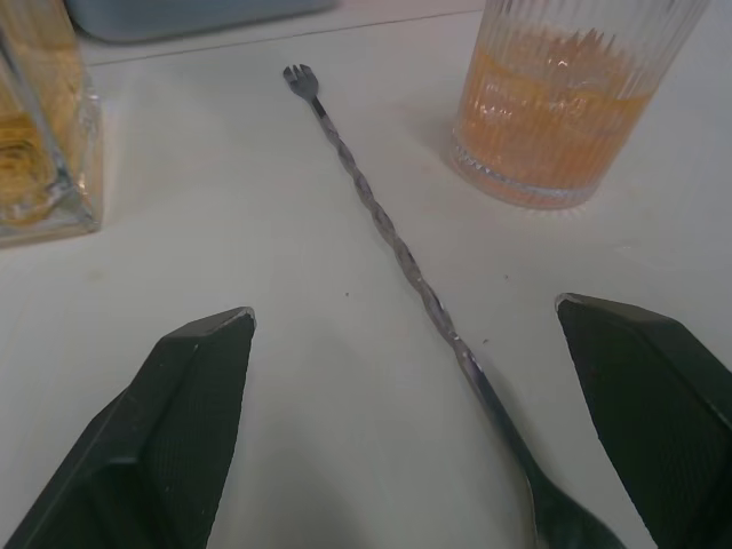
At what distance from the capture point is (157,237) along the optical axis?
6.15 inches

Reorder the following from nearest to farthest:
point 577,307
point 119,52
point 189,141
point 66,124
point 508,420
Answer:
point 577,307, point 508,420, point 66,124, point 189,141, point 119,52

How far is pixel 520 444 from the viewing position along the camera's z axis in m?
0.11

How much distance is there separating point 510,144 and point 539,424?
10.8cm

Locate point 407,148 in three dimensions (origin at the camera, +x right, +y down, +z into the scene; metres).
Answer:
(0.020, -0.057, 0.207)

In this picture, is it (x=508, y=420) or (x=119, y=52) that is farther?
(x=119, y=52)

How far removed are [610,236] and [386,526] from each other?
13.9 centimetres

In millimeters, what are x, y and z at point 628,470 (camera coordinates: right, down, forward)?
(44, 33, 75)

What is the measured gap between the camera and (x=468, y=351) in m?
0.13

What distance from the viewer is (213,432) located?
2.92 inches

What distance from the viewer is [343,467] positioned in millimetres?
107

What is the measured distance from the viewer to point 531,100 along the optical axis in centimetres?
16.2

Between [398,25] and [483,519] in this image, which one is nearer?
[483,519]

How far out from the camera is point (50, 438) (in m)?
0.11

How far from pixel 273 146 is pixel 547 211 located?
11.9 cm

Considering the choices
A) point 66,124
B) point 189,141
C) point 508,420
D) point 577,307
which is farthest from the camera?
point 189,141

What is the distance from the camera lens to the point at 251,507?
3.90 inches

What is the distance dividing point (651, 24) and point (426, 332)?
0.12 metres

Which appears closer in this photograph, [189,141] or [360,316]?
[360,316]

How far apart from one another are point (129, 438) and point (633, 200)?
0.21 m

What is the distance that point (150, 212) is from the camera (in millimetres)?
165

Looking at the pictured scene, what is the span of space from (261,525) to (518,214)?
0.466 feet

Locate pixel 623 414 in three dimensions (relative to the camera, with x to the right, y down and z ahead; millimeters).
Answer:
(44, 24, 76)
